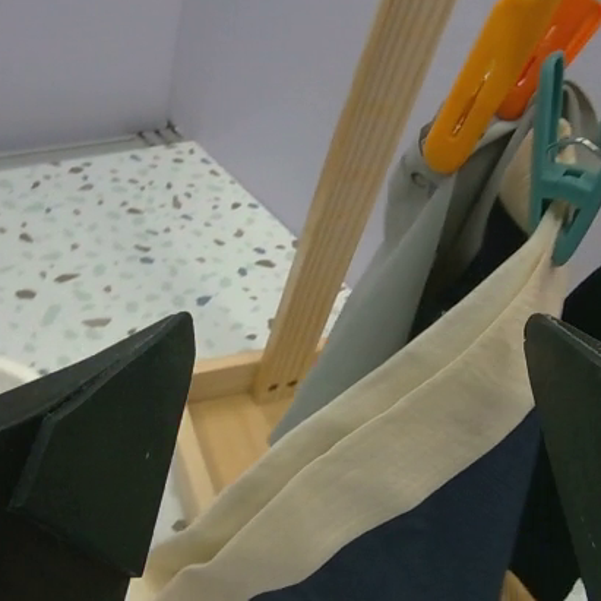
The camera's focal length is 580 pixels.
Suppose the teal clip at (575, 184) is slid to the right in the camera's view while the gripper stays still. Relative to the gripper, is the teal clip at (575, 184) moving toward it or away from it? Answer: Away from it
Hit the teal clip at (575, 184) from its right side, as seen in the image: would it move toward the picture's middle? Answer: Yes
